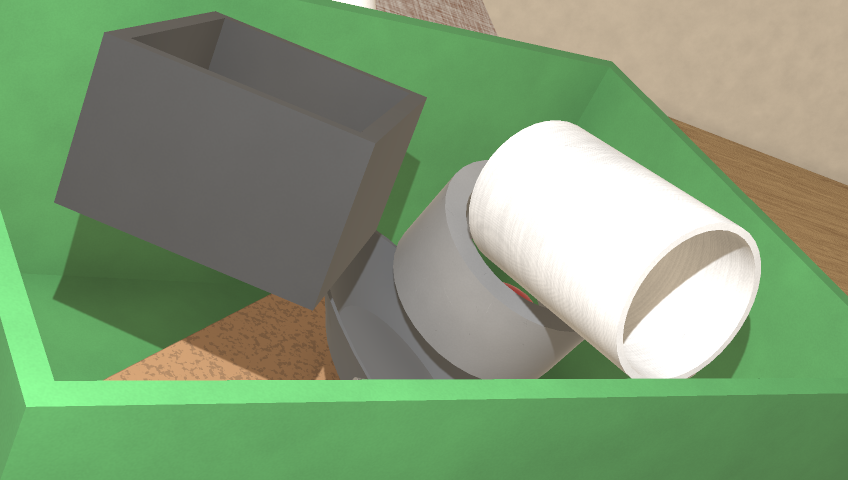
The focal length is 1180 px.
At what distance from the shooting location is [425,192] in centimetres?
65.1

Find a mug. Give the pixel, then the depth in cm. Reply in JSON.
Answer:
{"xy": [606, 244], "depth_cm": 44.9}

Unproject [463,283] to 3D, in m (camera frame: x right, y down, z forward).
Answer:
(0.018, 0.019, 0.525)

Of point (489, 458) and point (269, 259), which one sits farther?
point (269, 259)

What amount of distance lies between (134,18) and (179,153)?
12.5 centimetres

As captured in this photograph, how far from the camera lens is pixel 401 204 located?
649 millimetres

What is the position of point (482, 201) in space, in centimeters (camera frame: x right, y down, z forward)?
(2.5, -1.6, 50.7)

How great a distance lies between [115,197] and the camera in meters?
0.412

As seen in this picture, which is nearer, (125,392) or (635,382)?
(125,392)

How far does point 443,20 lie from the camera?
112.0 cm

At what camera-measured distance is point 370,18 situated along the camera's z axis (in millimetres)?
559

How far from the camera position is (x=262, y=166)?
401 millimetres

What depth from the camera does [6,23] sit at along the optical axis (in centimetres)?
48.0

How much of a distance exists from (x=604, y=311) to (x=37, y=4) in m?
0.259

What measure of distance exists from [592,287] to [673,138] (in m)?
0.186

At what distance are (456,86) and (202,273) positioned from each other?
0.538 ft

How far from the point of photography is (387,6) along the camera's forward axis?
1.085 m

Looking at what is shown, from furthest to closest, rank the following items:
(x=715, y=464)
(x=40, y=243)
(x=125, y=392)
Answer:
(x=40, y=243) → (x=715, y=464) → (x=125, y=392)
